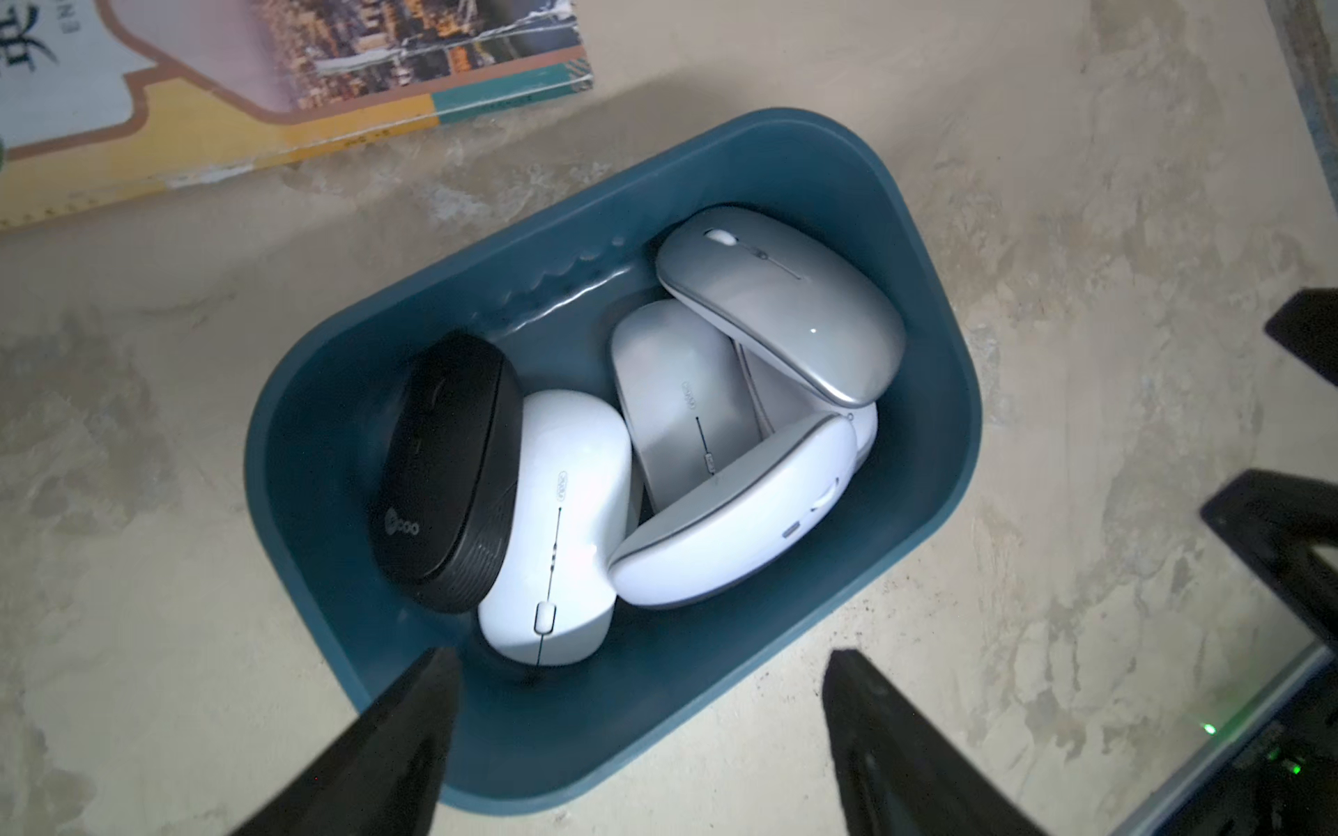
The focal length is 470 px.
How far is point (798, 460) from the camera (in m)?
0.179
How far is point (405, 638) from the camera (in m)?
0.166
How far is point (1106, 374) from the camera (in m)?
0.288
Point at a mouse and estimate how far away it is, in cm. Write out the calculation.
Pixel: (764, 283)
Opposite edges: (680, 225), (895, 372)
Size in the image = sqrt((895 - 680)**2 + (372 - 225)**2) = 260 px
True size ~ 10.6 cm
Distance from the camera = focal length * true size / size in the image = 470 * 10.6 / 260 = 19.2 cm
